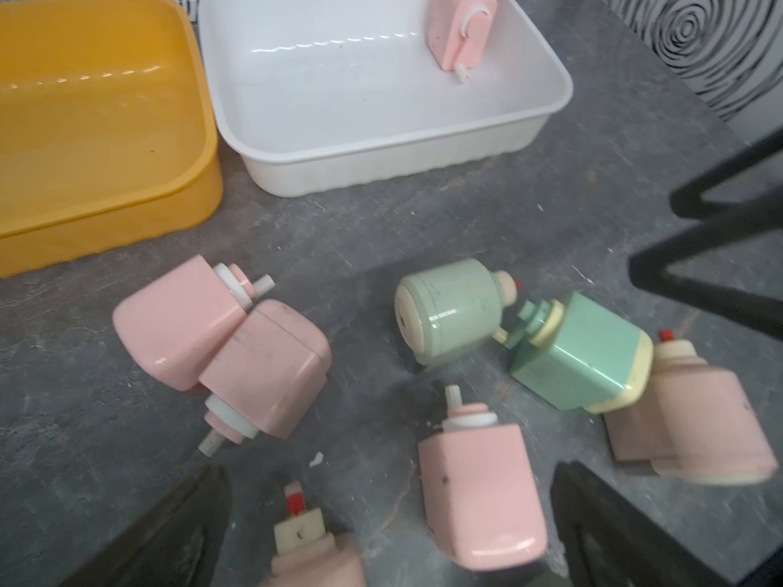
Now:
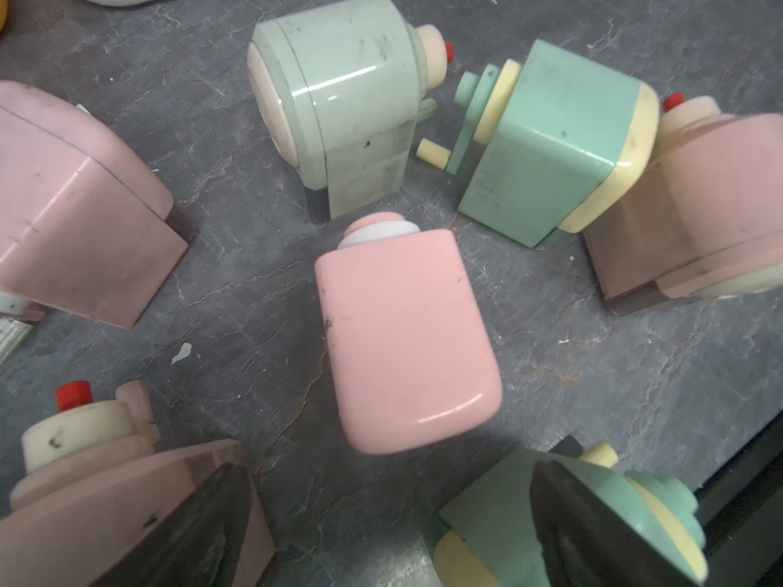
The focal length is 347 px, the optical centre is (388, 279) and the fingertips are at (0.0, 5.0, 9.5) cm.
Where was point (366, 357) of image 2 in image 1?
[468, 508]
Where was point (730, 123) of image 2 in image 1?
[698, 372]
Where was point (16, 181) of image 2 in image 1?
[281, 369]
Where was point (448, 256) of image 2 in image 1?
[517, 446]
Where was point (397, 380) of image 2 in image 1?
[486, 525]
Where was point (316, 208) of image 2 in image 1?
[414, 366]
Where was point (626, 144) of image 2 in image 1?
[630, 377]
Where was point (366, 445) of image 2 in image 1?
[467, 565]
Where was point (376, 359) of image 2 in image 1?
[474, 510]
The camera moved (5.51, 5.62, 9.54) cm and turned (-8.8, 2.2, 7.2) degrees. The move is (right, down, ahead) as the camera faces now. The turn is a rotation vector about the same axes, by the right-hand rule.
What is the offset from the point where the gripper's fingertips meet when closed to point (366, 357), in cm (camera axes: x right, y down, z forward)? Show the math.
Match in image 1: (468, 508)
Lens distortion: small
Corrected for the turn = (468, 508) rotated by (8.8, -2.2, -7.2) degrees = (471, 427)
Parallax in x = 471 - 366 = 105 px
Pixels from centre = 471 - 388 = 83 px
Depth = (focal length × move right - pixels from centre × move ahead) / parallax = (347 × 5.51 - 83 × 9.54) / 105 = (1911.97 - 791.82) / 105 = 1120.15 / 105 = 10.7 cm
Right of the camera = (x - centre x) × depth / focal length = (366 - 388) × 10.7 / 347 = -0.7 cm
Down from the camera = (y - centre y) × depth / focal length = (357 - 279) × 10.7 / 347 = 2.4 cm
Offset = (right, down, depth) - fingertips = (-0.7, 2.4, 10.7) - (0.0, 5.0, 9.5) = (-0.7, -2.6, 1.2) cm
Between the fingers? no
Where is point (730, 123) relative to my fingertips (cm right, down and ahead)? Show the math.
Match in image 1: (698, 372)
Lens distortion: small, but non-square pixels can throw off triangulation
Depth by eye ≈ 14.3 cm
Right of the camera ≈ 14.1 cm
Down from the camera ≈ -6.0 cm
Offset = (right, down, depth) - fingertips = (14.1, -6.0, 14.3) - (0.0, 5.0, 9.5) = (14.1, -11.0, 4.8) cm
Between the fingers? no
